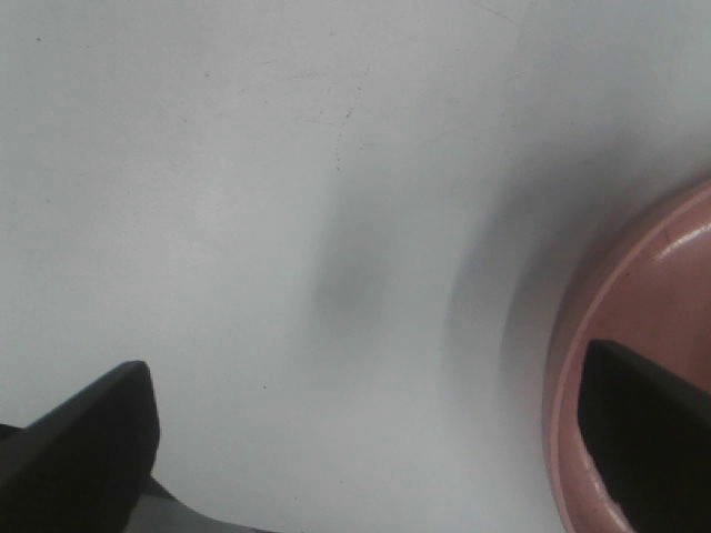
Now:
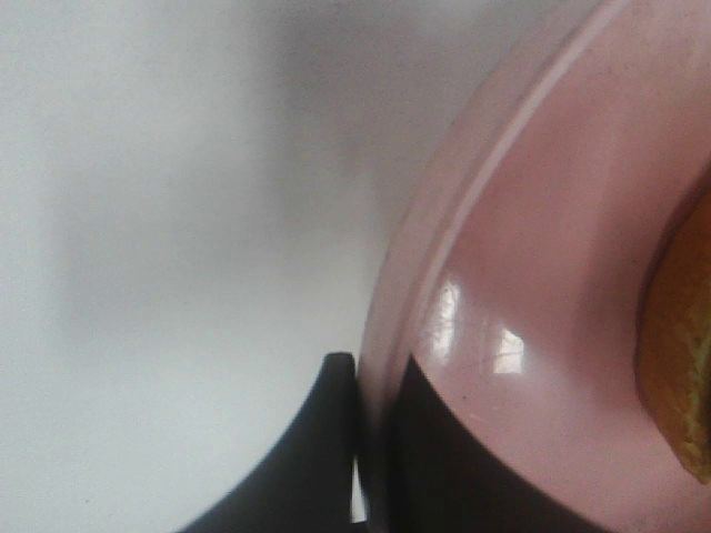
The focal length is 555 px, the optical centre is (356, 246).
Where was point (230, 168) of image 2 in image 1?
[473, 273]
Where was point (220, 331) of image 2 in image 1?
[443, 389]
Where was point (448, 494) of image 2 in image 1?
on the gripper
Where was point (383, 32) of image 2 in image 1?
[595, 197]
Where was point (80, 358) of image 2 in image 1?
[352, 384]
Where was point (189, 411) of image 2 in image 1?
[409, 446]
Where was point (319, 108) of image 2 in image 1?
[541, 242]
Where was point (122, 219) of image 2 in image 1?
[399, 295]
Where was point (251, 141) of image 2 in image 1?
[490, 258]
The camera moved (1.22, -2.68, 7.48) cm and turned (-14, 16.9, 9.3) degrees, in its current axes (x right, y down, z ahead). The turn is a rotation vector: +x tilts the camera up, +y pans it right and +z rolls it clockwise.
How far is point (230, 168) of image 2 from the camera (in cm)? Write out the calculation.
Match in image 1: (473, 273)
Lens distortion: small
Corrected for the turn = (473, 273) rotated by (14, -16.9, -9.3) degrees = (300, 130)
Shift in x = 300 - 230 = 70 px
Pixels from centre = 300 - 356 = -56 px
Depth = (focal length * move right - pixels from centre * move ahead) / shift = (555 * 1.22 - (-56) * 7.48) / 70 = (677.1 - (-418.88)) / 70 = 1095.98 / 70 = 15.7 cm
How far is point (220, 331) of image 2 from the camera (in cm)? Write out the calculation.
Match in image 1: (443, 389)
Lens distortion: small
Corrected for the turn = (443, 389) rotated by (14, -16.9, -9.3) degrees = (288, 247)
Shift in y = 247 - 331 = -84 px
Pixels from centre = 247 - 246 = 1 px
Depth = (focal length * move down - pixels from centre * move ahead) / shift = (555 * (-2.68) - 1 * 7.48) / (-84) = (-1487.4 - 7.48) / (-84) = -1494.88 / (-84) = 17.8 cm
